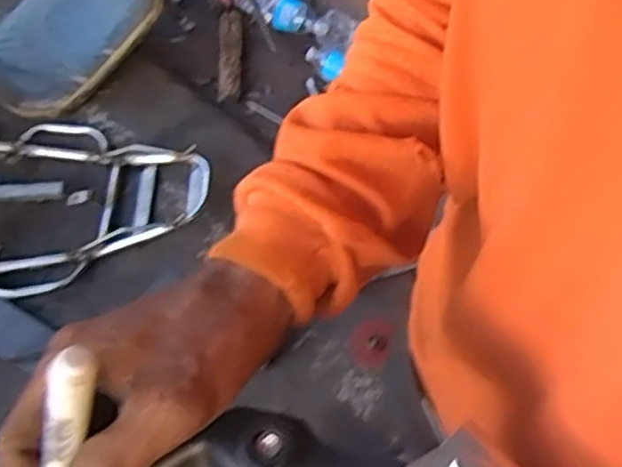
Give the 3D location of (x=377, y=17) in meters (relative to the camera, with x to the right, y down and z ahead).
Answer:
(0.037, -0.117, 0.372)

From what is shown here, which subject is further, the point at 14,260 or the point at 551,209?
the point at 14,260

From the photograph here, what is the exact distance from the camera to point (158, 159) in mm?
1624

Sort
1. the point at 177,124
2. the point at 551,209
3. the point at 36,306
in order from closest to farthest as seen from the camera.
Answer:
the point at 551,209
the point at 36,306
the point at 177,124

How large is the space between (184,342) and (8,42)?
1733 millimetres

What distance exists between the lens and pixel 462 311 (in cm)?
36.8

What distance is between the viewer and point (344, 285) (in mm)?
344

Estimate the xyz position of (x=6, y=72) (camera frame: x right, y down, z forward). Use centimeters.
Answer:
(-71.6, -38.9, 177.5)

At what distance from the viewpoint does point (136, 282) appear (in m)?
1.505

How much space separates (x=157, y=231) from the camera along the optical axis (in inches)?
60.03

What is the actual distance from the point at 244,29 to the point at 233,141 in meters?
0.394

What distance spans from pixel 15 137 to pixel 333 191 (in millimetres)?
1536

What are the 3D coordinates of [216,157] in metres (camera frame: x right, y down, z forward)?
(-0.212, -0.179, 1.675)

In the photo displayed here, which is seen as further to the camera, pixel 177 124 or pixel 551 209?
pixel 177 124

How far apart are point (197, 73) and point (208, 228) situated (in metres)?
0.521

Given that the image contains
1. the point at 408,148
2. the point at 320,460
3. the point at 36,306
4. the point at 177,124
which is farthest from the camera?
the point at 177,124

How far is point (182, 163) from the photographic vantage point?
160.4 centimetres

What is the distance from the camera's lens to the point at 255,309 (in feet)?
0.997

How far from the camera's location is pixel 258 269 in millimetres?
311

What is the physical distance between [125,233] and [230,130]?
37.3 cm

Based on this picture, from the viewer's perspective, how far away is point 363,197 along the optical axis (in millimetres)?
337

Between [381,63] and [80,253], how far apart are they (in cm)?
127.7
